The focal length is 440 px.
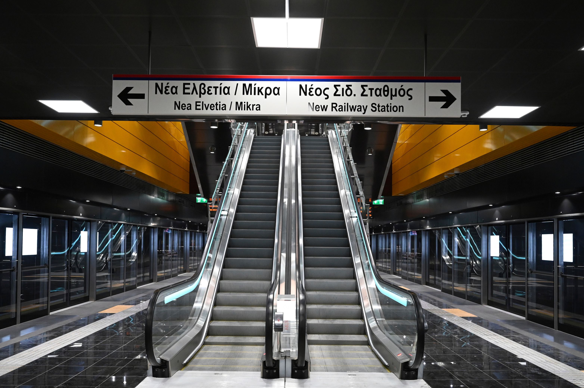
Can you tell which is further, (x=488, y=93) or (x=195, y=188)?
(x=195, y=188)

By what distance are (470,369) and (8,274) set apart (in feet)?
26.8

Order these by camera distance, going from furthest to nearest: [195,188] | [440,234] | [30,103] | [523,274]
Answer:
[195,188], [440,234], [523,274], [30,103]

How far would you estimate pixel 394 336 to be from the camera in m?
5.74

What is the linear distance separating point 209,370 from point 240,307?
1.79m

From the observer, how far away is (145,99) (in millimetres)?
4422

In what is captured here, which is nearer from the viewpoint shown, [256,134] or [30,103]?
[30,103]

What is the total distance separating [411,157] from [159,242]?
10266 millimetres

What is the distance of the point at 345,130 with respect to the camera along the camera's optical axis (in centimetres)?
1328

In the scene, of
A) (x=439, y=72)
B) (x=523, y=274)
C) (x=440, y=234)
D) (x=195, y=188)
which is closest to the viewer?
(x=439, y=72)

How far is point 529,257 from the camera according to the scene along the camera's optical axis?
9508mm

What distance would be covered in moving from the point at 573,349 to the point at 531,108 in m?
3.84

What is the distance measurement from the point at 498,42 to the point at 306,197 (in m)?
6.20

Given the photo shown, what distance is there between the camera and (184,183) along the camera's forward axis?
1932 cm

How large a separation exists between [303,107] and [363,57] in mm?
1311

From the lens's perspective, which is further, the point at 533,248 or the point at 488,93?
the point at 533,248

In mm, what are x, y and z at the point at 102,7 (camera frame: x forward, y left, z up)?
(4083, 1744, 1716)

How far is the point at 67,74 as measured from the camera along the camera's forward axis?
5.61 metres

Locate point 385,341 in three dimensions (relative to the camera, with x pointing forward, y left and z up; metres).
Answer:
(5.70, -1.23, -1.94)

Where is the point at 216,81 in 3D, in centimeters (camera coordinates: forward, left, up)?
(442, 76, 112)

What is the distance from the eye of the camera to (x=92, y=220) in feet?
36.9

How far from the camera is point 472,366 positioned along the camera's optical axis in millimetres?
5785

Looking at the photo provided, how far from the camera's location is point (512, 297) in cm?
1039
